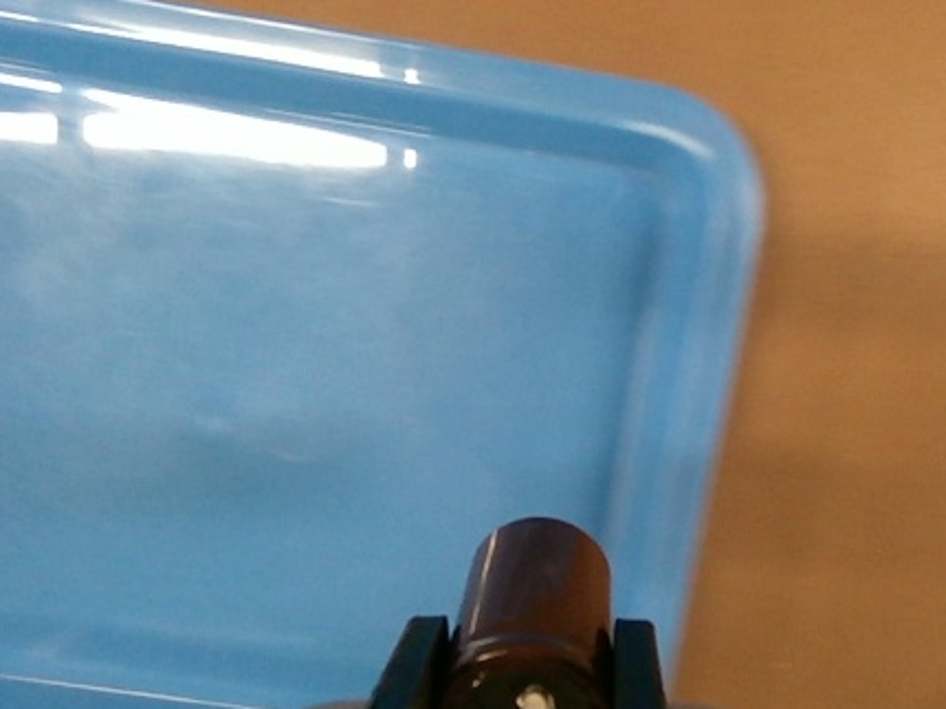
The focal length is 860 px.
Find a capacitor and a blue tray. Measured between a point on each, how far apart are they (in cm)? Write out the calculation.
Capacitor: pixel (533, 600), depth ≈ 14.5 cm
Blue tray: pixel (203, 393), depth ≈ 29.1 cm
Gap across the image ≈ 12.6 cm
Depth gap = 29.1 − 14.5 = 14.6 cm
Distance = √(gap across the image² + depth gap²) = √(12.6² + 14.6²) = 19.3 cm
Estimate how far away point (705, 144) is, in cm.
25.3
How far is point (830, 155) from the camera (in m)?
0.28
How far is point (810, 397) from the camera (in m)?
0.30
